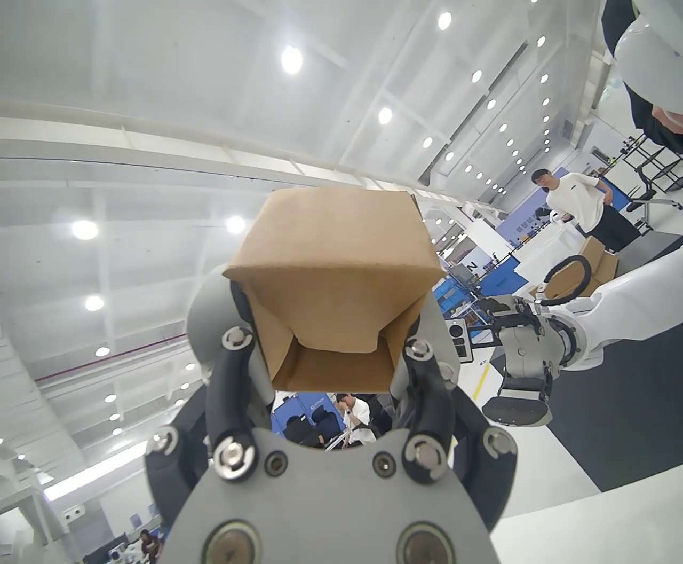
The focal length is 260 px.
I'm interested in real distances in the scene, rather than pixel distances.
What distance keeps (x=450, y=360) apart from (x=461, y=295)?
6.502 metres

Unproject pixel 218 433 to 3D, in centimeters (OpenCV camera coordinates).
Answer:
(-3.0, 3.8, 6.5)

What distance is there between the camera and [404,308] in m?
0.106

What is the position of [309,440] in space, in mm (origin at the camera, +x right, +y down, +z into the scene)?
(-279, 1787, 2894)

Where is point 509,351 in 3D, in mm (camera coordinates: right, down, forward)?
(201, 75, 285)

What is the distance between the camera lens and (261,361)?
8.9 centimetres

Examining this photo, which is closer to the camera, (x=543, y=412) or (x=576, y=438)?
(x=543, y=412)

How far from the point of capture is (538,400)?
0.237 meters

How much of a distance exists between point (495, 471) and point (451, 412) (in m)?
0.018

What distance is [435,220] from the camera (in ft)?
24.419

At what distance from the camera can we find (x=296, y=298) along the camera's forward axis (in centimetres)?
10.4

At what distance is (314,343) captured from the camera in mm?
134

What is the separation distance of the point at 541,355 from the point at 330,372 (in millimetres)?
259

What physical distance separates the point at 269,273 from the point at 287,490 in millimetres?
64

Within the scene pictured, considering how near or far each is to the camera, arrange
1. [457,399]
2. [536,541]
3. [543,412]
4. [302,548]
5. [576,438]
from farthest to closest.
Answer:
[576,438] > [536,541] > [543,412] > [457,399] > [302,548]

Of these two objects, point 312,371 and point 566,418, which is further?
point 566,418

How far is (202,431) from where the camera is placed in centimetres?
7.6

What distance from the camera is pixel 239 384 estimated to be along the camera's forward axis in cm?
7.5

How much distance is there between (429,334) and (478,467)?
4.3cm

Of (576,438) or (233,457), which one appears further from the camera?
(576,438)

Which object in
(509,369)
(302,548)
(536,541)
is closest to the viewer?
(302,548)

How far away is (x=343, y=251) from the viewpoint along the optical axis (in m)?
0.093
